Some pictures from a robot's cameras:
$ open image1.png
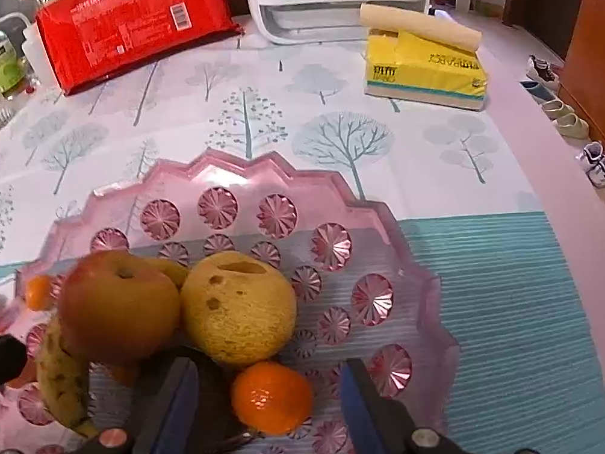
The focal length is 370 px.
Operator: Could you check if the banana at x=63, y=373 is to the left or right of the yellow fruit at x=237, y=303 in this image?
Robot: left
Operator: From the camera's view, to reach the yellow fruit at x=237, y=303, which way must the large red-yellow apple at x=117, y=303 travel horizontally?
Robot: right
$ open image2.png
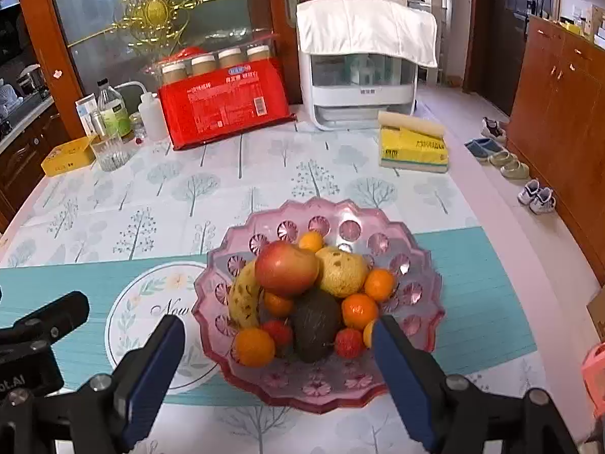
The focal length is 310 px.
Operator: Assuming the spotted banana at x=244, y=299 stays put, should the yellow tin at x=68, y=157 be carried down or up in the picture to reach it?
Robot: down
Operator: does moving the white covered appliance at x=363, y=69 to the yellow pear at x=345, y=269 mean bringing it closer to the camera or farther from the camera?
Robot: closer
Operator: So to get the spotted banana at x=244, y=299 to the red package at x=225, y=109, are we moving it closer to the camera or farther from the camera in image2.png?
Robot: farther
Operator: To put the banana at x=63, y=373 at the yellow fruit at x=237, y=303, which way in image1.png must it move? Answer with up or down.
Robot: up
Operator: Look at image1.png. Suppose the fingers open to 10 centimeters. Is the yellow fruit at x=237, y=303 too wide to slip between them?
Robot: no
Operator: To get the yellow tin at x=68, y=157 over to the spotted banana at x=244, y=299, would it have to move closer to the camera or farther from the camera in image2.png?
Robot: closer
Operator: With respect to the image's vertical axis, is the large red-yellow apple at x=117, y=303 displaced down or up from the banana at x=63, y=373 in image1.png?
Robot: up
